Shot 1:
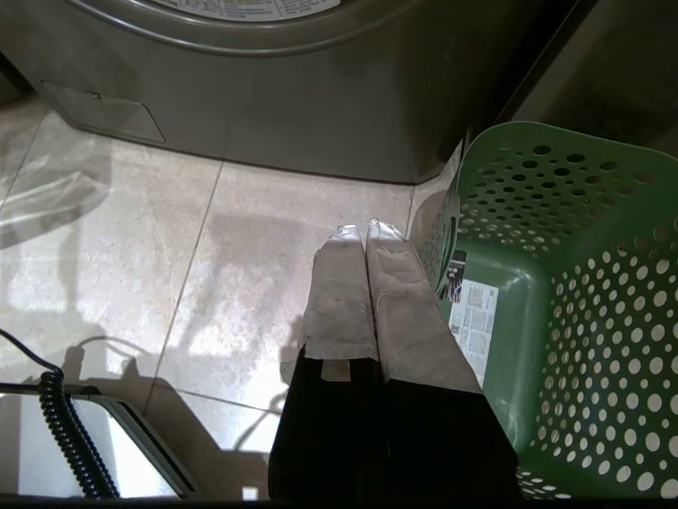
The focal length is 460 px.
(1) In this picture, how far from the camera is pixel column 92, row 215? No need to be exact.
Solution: 0.76 m
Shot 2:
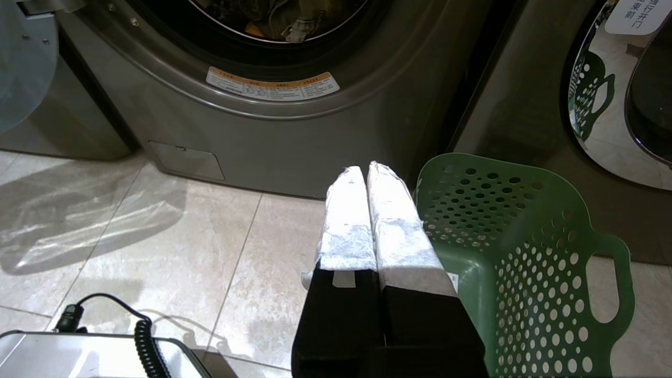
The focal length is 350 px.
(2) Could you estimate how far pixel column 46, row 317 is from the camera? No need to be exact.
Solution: 0.74 m
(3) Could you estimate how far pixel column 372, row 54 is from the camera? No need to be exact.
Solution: 0.56 m
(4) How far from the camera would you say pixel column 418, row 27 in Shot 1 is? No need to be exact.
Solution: 0.46 m
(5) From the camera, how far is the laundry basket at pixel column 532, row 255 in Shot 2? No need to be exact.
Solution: 0.68 m
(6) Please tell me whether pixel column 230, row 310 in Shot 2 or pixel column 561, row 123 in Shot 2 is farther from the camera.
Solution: pixel column 230, row 310 in Shot 2
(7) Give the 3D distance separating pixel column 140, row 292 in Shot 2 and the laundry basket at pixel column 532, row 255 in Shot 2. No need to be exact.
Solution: 0.82 m
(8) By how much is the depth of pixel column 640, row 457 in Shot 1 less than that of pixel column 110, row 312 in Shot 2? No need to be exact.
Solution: 0.26 m
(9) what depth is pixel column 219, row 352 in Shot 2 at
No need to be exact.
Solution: 0.72 m
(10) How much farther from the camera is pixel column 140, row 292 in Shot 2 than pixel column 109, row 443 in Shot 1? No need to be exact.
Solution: 0.34 m
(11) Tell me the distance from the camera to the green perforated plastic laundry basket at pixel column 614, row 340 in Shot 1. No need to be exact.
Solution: 0.58 m
